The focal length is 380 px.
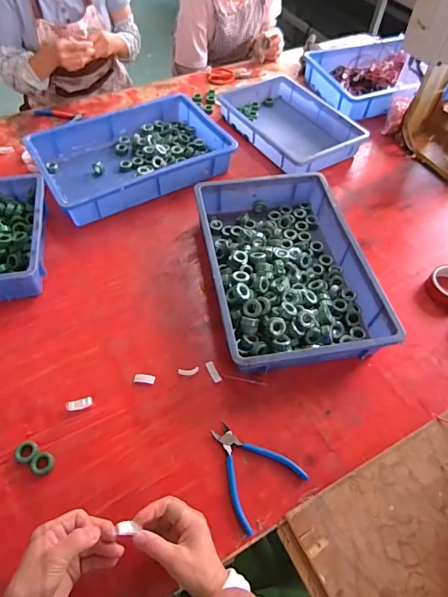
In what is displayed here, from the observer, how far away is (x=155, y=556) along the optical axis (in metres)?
0.425

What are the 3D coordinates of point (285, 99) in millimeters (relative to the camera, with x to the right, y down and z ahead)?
(185, -598, 1139)

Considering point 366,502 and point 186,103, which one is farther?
point 186,103

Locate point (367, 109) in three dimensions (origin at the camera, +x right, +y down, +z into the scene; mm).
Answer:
(412, -543, 1092)

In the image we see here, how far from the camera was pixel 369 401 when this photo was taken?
627mm

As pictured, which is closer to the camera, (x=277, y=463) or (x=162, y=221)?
(x=277, y=463)

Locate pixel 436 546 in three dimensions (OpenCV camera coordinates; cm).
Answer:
(28.8, 33.7, 50.5)

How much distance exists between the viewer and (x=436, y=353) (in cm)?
68.2

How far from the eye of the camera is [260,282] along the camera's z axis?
2.202ft

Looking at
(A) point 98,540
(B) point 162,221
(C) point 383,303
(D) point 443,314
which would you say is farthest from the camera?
(B) point 162,221

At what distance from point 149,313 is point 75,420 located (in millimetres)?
225

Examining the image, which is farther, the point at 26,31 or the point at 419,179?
the point at 26,31

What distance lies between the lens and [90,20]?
1137 mm

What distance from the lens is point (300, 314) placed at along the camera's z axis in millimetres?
640

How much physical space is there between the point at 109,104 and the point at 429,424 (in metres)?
1.158

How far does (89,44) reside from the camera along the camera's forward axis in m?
1.042

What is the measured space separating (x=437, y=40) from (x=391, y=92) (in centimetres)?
20.3

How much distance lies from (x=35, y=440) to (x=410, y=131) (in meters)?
1.142

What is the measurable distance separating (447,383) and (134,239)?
2.188 ft

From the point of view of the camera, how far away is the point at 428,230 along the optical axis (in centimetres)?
87.3

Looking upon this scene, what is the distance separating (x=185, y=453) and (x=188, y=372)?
0.431 feet

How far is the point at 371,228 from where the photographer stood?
2.851 feet

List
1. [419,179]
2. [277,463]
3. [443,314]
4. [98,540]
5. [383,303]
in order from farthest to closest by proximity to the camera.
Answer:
[419,179]
[443,314]
[383,303]
[277,463]
[98,540]
